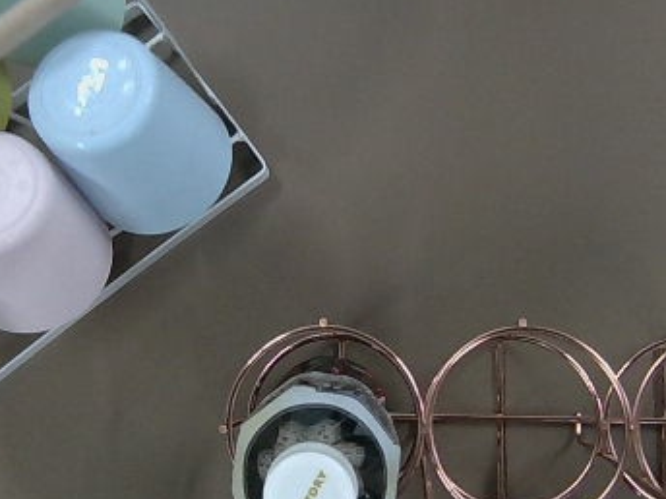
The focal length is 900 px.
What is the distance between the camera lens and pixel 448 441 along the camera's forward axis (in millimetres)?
510

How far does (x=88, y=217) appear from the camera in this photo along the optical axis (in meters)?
0.41

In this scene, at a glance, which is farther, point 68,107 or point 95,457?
point 95,457

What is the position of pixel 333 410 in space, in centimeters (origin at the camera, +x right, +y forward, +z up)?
(0.0, 37.2, -6.7)

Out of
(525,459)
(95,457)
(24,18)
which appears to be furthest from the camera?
(95,457)

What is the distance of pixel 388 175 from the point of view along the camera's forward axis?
541 millimetres

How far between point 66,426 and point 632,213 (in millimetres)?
357

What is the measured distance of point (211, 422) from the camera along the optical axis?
0.53 meters

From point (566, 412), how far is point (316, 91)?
0.24m

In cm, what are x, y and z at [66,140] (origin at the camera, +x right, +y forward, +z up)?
(-11.0, 37.3, 4.5)

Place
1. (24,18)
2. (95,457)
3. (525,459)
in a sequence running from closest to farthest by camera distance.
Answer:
1. (24,18)
2. (525,459)
3. (95,457)

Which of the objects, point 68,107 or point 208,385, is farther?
point 208,385

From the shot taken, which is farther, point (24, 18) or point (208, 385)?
point (208, 385)

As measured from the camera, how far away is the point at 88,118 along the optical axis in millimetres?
373

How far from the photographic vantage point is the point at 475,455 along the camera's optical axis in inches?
19.96

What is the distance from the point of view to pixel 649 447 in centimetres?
49.6

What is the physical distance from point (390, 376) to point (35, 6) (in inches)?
10.92

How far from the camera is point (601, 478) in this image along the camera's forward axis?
19.56 inches

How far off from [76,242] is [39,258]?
2.0cm

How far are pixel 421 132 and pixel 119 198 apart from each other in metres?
0.21

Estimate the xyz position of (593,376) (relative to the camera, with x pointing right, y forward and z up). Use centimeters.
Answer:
(14.7, 50.6, -7.2)

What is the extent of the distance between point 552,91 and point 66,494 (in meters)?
0.38

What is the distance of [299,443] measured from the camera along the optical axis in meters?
0.33
